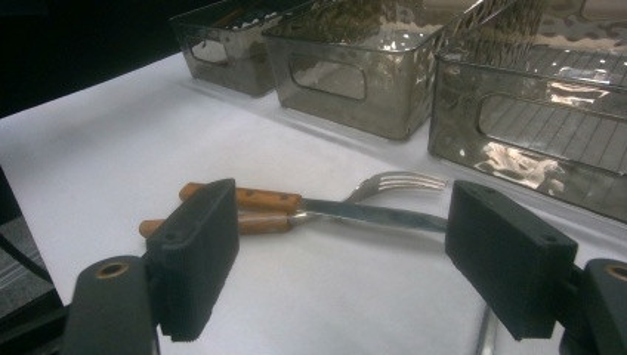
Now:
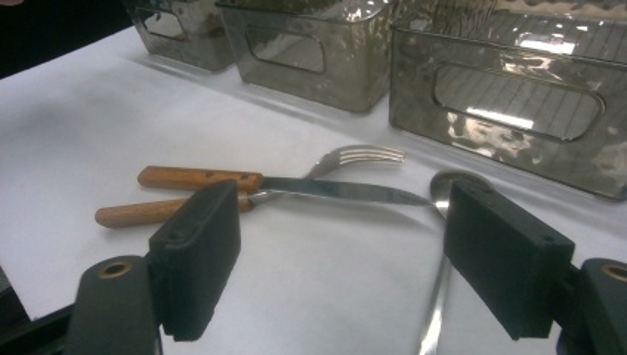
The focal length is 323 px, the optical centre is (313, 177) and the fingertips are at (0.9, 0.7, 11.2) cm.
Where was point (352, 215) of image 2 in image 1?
[392, 241]
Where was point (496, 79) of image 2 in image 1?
[539, 111]
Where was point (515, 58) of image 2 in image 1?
[564, 89]
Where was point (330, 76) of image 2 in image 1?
[370, 103]
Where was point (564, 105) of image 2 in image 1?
[614, 140]
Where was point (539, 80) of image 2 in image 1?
[586, 111]
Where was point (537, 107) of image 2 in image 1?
[585, 141]
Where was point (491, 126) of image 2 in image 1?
[536, 158]
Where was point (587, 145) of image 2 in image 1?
out of view
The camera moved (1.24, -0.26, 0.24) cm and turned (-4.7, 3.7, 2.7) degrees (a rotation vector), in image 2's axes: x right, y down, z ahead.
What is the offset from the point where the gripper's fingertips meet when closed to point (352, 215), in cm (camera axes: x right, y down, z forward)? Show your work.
In image 1: (392, 241)
Lens distortion: small
Without the rotation = (392, 241) rotated by (4.7, -3.7, -2.7) degrees = (372, 210)
Disparity in x = 372 − 352 = 20 px
Pixels from centre = 372 − 313 = 59 px
Depth = (focal length × move right − pixels from centre × move ahead) / disparity = (323 × 1.24 − 59 × 0.24) / 20 = (400.52 − 14.16) / 20 = 386.36 / 20 = 19.3 cm
Right of the camera = (x − centre x) × depth / focal length = (352 − 313) × 19.3 / 323 = 2.3 cm
Down from the camera = (y − centre y) × depth / focal length = (215 − 177) × 19.3 / 323 = 2.3 cm
From the fingertips = (right, down, depth) − fingertips = (2.3, 2.3, 19.3) − (0.9, 0.7, 11.2) = (1.4, 1.6, 8.1) cm
Would the fingertips close on that exact spot? no
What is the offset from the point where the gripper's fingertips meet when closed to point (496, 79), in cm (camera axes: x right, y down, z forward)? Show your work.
In image 1: (539, 111)
Lens distortion: small, but the shift is too small to rely on once the turn is undone
Estimated depth ≈ 17.8 cm
Right of the camera ≈ 10.2 cm
Down from the camera ≈ -5.5 cm
From the fingertips = (right, down, depth) − fingertips = (10.2, -5.5, 17.8) − (0.9, 0.7, 11.2) = (9.3, -6.2, 6.6) cm
Would the fingertips close on that exact spot? no
